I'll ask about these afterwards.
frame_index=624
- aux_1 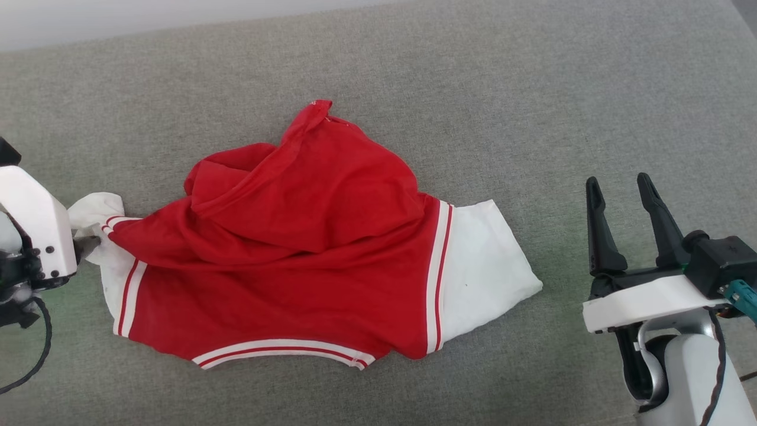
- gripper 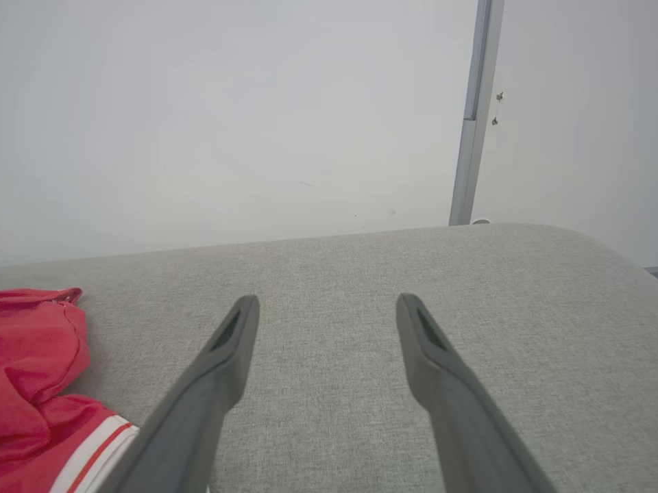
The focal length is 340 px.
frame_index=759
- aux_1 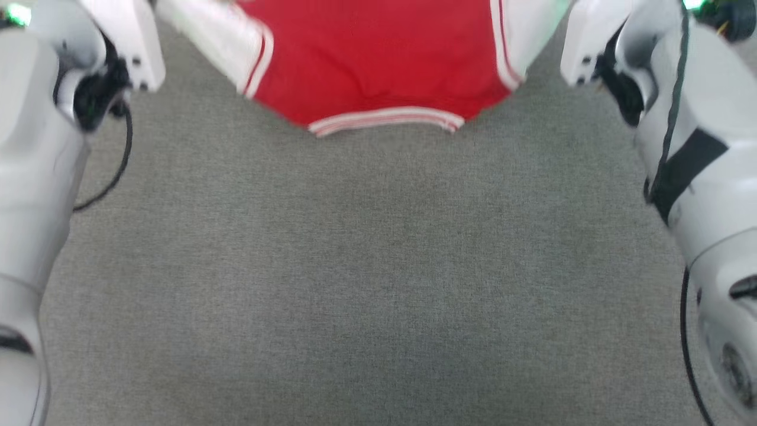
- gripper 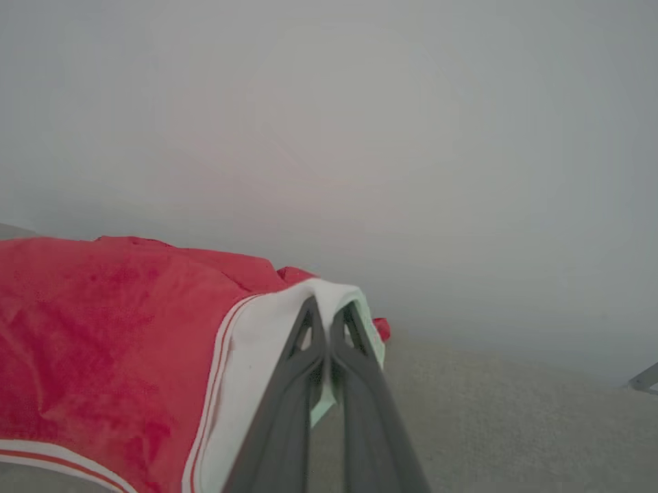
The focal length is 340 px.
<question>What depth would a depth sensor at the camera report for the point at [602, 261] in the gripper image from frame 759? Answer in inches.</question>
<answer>14.4</answer>
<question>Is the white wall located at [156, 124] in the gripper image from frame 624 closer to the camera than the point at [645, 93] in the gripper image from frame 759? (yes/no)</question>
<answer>no</answer>
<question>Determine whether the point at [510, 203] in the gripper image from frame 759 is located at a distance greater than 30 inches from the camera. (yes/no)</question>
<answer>no</answer>
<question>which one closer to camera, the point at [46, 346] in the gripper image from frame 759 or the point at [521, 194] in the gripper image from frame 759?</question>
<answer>point at [46, 346] in the gripper image from frame 759</answer>
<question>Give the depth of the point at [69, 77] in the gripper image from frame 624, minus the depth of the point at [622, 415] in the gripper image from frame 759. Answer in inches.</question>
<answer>5.9</answer>
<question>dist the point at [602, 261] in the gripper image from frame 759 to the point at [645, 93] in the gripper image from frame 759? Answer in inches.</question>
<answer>7.1</answer>
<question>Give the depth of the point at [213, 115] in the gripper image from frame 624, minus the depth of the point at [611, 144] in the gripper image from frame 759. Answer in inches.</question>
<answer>8.1</answer>
